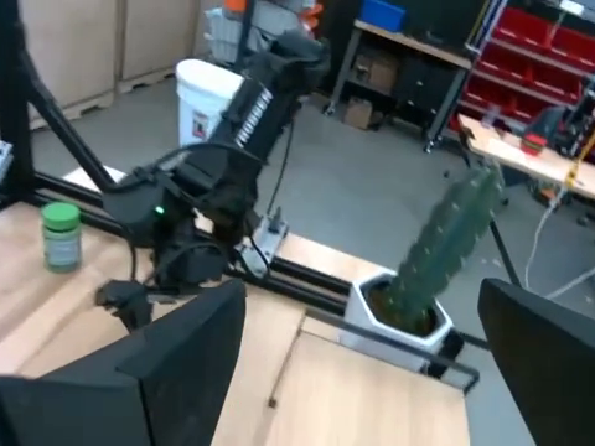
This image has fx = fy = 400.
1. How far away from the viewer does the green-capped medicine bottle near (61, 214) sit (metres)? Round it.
Its depth is about 0.56 m.
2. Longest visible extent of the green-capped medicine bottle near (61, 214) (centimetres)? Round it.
Estimated 10 cm.
